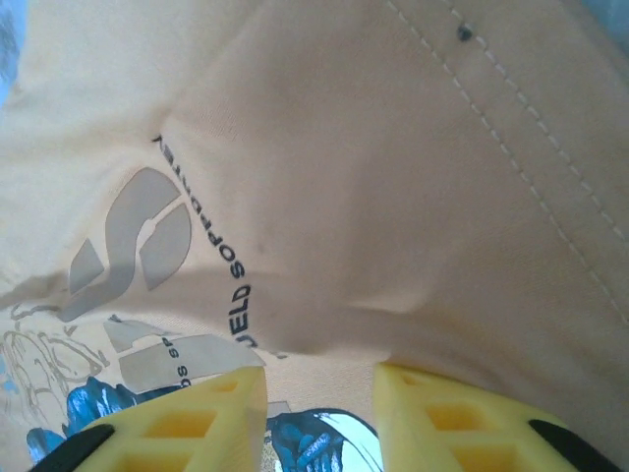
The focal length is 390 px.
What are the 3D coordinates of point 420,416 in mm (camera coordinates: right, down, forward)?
(18, 31, 66)

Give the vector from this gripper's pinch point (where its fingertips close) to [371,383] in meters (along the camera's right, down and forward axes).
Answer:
(0.013, 0.003, 0.006)

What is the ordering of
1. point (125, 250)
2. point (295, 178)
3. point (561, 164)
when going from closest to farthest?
point (561, 164)
point (295, 178)
point (125, 250)

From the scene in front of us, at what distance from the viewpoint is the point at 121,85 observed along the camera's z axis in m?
0.129

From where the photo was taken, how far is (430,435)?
0.060 meters

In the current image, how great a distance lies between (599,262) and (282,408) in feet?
0.290

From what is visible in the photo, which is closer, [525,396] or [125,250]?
[525,396]

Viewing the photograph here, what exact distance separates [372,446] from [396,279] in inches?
1.79

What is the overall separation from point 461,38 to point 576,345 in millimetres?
62

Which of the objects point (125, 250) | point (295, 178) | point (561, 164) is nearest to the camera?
point (561, 164)

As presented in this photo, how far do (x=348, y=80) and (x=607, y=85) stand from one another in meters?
0.049

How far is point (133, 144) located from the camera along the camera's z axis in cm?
13.4

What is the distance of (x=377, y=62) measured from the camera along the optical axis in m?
0.083

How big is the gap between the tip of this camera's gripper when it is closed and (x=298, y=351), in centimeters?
1.4

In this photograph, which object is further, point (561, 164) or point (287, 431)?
point (287, 431)

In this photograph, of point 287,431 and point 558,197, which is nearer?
point 558,197

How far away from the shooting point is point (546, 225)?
71 millimetres

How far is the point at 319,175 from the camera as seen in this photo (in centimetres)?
9.6

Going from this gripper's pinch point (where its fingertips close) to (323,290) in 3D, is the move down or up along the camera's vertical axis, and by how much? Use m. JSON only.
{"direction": "up", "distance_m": 0.021}

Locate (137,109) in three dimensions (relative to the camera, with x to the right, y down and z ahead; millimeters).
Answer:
(-60, -42, 127)

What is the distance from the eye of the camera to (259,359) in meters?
0.118

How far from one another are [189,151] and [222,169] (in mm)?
16

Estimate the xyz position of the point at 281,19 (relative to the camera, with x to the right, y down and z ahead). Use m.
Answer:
(-0.008, -0.051, 0.089)

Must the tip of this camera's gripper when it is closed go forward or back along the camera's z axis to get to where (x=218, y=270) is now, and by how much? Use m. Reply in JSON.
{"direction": "forward", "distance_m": 0.028}

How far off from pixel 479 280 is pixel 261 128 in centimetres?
6.4

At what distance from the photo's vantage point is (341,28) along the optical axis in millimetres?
84

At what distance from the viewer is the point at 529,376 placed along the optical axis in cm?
7.6
